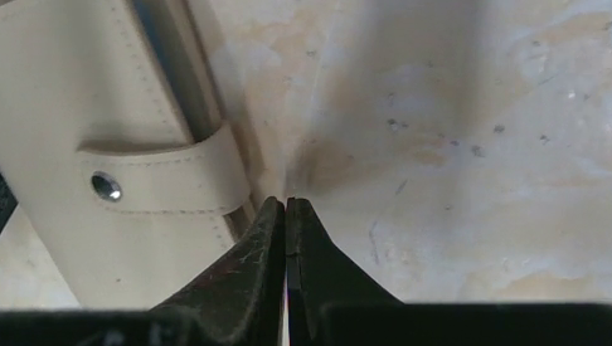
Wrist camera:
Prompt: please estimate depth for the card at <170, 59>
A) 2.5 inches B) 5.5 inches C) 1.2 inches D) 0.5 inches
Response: B

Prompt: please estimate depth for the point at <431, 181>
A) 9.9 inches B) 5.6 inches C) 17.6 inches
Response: B

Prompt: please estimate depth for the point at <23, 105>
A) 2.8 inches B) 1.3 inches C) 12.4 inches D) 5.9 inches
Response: D

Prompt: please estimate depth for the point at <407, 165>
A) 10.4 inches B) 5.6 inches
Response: B

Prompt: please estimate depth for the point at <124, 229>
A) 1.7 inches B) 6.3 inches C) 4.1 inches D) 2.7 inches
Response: B

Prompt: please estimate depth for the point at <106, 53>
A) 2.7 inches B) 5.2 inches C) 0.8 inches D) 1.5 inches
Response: B

